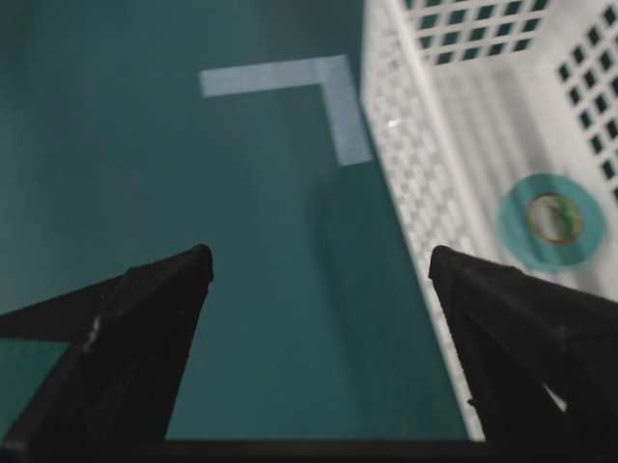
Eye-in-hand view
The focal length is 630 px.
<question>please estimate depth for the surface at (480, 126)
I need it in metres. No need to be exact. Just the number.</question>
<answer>0.36</answer>
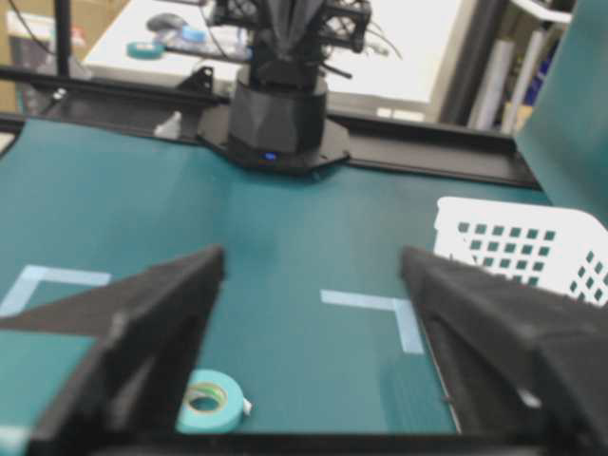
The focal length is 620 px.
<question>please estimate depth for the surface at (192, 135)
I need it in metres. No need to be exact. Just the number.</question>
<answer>0.82</answer>
